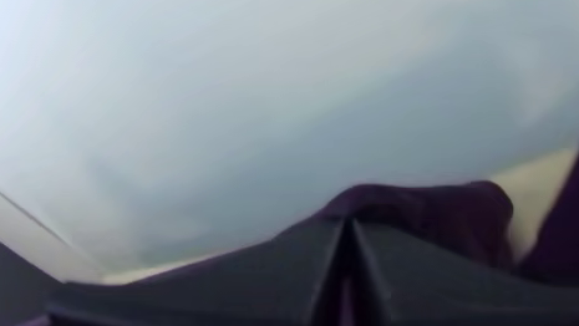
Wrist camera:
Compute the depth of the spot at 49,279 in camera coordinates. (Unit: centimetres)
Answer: The camera is 158cm from the spot at 49,279.
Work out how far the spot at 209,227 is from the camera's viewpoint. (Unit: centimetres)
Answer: 87cm.
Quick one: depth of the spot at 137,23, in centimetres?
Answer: 52cm, roughly.
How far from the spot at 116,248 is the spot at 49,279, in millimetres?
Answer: It's about 820mm.
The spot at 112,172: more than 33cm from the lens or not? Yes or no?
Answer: Yes.
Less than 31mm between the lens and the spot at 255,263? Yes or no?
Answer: No.
